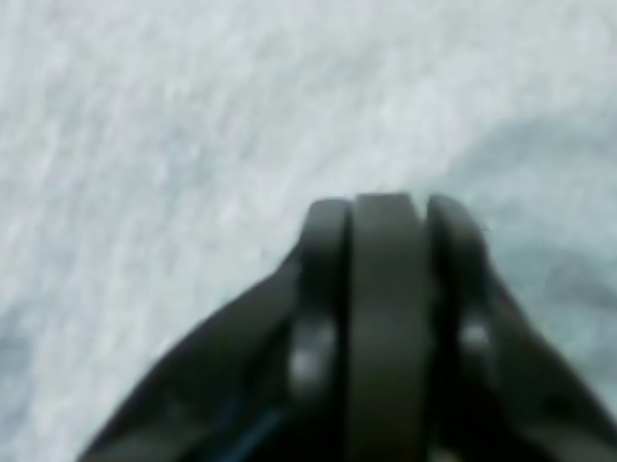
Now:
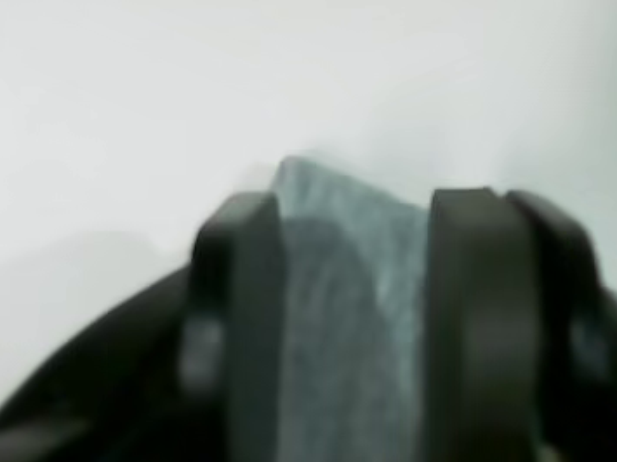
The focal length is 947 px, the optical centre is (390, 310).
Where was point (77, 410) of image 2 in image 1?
on the gripper
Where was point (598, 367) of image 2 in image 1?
on the gripper
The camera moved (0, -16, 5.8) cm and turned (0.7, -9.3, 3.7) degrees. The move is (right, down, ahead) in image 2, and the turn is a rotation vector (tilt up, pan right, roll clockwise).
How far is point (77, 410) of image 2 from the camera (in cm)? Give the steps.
In image 1: it moves with the camera, so can't triangulate
Depth ≈ 8.4 cm
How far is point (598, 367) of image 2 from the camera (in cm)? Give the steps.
In image 1: it moves with the camera, so can't triangulate
Depth ≈ 9.1 cm
